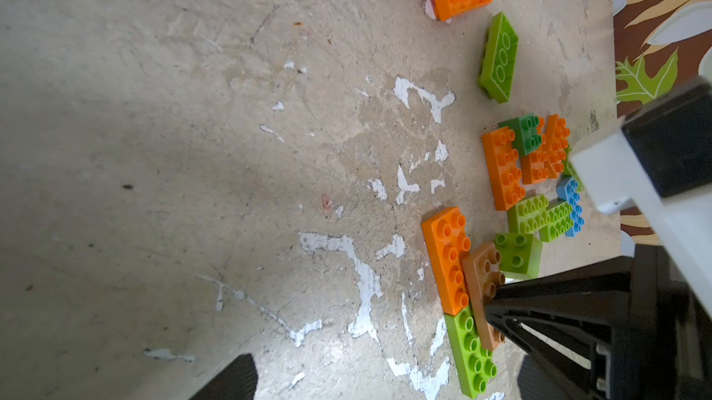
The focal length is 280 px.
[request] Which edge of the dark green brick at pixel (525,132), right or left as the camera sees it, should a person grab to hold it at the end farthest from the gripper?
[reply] Right.
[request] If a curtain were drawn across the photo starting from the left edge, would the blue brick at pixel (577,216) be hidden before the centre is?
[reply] No.
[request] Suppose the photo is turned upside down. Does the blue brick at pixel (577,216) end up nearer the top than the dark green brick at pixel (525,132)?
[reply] Yes.
